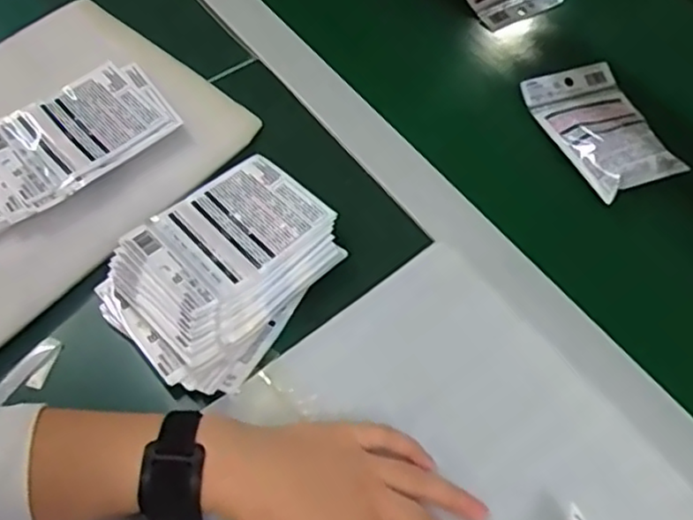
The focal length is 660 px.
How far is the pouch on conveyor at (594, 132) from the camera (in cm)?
59.5
